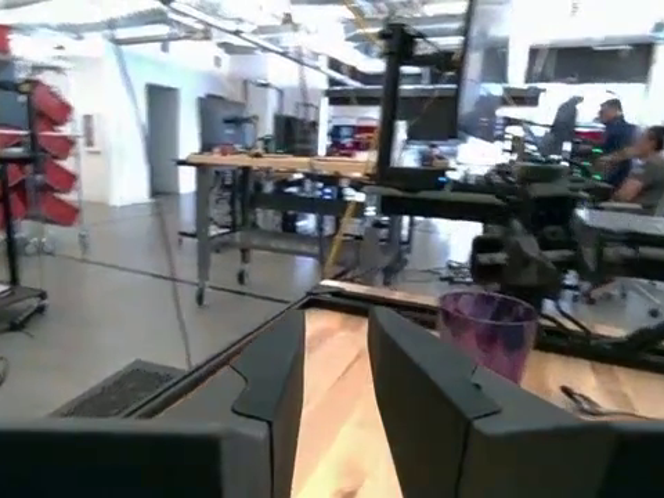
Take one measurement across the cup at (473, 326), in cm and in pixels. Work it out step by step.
Actual size ~ 8.5 cm
Endpoints: (440, 316), (532, 345)
Size in the image = sqrt((532 - 440)**2 + (345 - 316)**2) = 96 px
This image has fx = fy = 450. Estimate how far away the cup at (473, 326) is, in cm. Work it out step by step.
Distance from the camera = focal length * actual size / size in the image = 450 * 8.5 / 96 = 39.8 cm
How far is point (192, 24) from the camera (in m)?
5.740
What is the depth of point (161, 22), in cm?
571.4
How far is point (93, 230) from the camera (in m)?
5.140
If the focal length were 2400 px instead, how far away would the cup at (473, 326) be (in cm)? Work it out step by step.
Distance from the camera = focal length * actual size / size in the image = 2400 * 8.5 / 96 = 212.5 cm
